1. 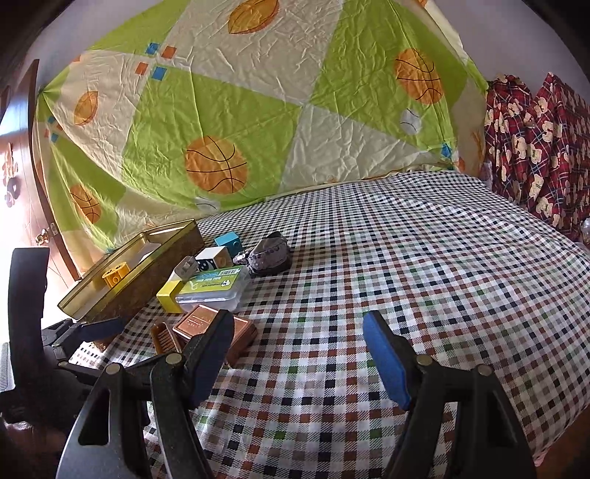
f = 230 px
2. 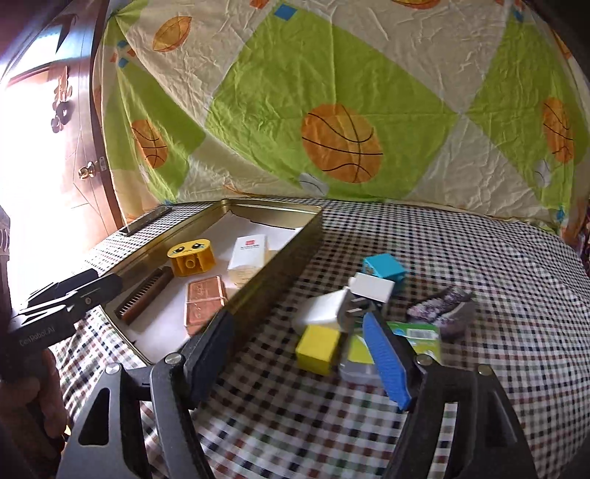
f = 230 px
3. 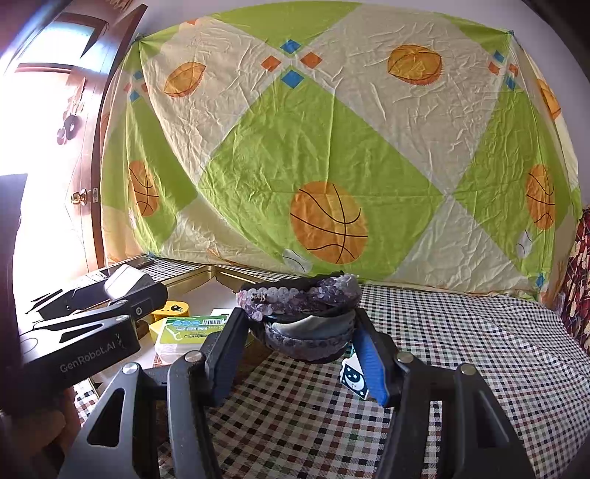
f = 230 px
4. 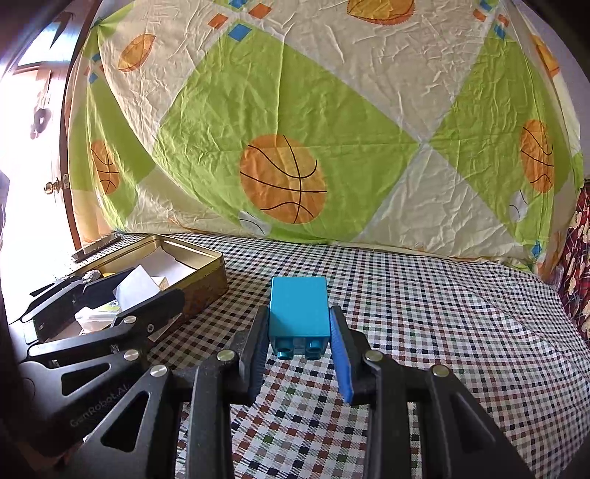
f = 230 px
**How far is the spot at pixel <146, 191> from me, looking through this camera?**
17.5 inches

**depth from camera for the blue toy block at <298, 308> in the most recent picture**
4.5 inches

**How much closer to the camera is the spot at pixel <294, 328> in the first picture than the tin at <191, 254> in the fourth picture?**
5.9 inches

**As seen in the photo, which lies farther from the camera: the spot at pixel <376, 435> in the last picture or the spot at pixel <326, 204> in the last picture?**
the spot at pixel <326, 204> in the last picture

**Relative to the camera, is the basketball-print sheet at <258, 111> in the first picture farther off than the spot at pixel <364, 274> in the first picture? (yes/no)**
yes

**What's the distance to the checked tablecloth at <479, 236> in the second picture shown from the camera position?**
12.1 inches

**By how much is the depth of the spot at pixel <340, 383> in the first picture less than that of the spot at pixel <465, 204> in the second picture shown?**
9.7 inches

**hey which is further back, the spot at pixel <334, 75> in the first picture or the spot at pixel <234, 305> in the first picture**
the spot at pixel <334, 75> in the first picture

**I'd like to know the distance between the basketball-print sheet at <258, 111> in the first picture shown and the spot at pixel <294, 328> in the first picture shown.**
18.2 inches

